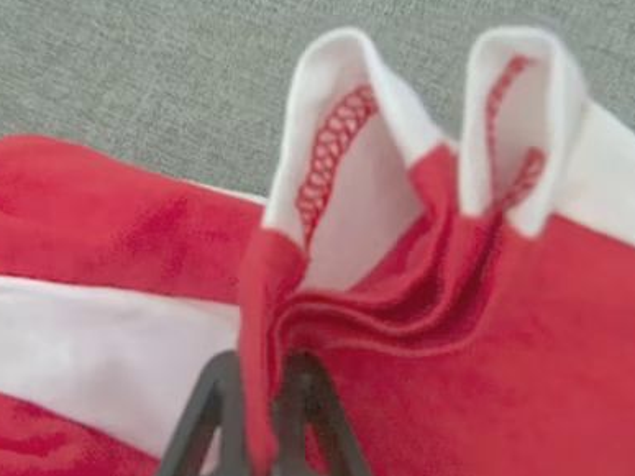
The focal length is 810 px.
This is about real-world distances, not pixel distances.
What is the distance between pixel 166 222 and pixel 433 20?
0.097 m

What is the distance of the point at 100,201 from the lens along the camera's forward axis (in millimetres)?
132

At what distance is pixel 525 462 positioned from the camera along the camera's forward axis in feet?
0.445

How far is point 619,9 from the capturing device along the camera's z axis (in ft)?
0.651

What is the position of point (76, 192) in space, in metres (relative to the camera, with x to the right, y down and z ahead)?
(-0.040, -0.007, 0.132)

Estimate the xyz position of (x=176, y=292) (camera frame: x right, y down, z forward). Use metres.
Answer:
(-0.023, 0.009, 0.129)

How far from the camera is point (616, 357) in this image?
142mm

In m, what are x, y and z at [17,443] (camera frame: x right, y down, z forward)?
(-0.048, 0.033, 0.124)

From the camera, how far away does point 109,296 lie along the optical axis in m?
0.127

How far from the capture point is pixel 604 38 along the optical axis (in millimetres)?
195

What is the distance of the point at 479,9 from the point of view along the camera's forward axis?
0.198 m

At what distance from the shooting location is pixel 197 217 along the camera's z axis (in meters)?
0.135

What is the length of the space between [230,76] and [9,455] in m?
0.103

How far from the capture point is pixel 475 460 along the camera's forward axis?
13.4 cm
